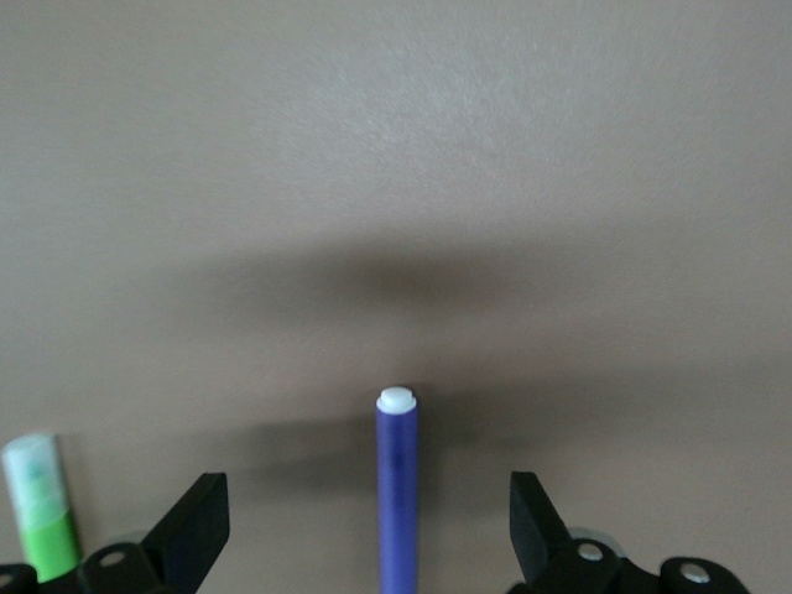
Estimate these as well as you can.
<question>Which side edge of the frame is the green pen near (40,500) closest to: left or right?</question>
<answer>left</answer>
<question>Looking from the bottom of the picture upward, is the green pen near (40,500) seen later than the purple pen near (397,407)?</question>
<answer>no</answer>
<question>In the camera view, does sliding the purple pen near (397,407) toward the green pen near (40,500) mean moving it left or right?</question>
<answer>left</answer>
